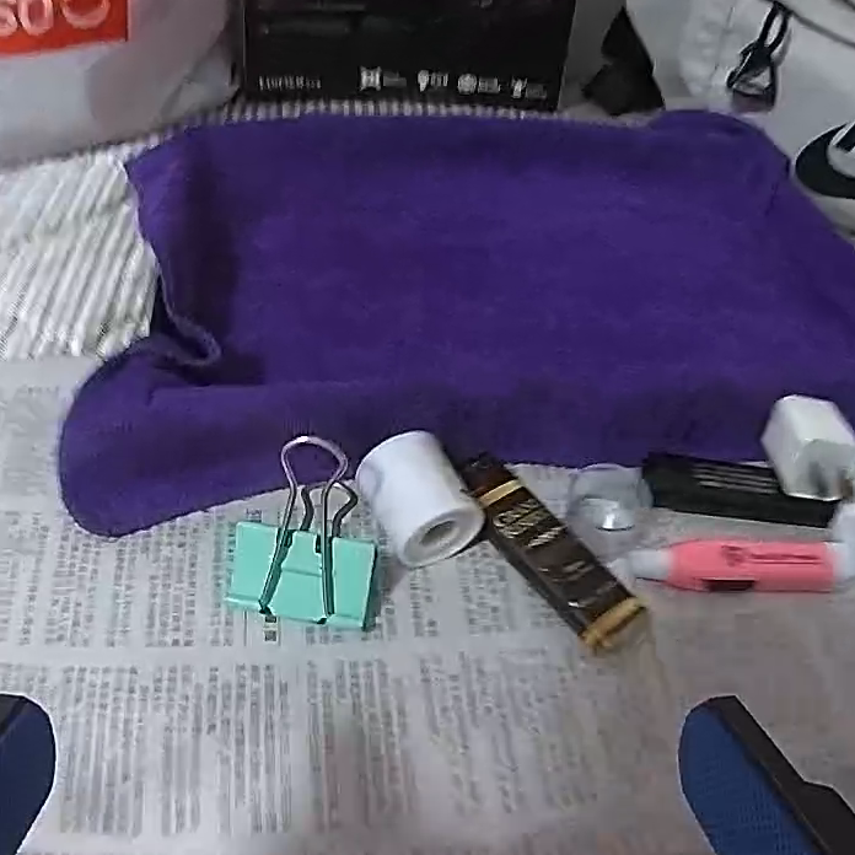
Starting from the centre of the picture, which direction leads toward the Miniso bag at x=43, y=3, right or left?
Left.
After a quarter turn to the right, which edge would the Miniso bag at x=43, y=3 be closer to, the bottom or top?
Top.
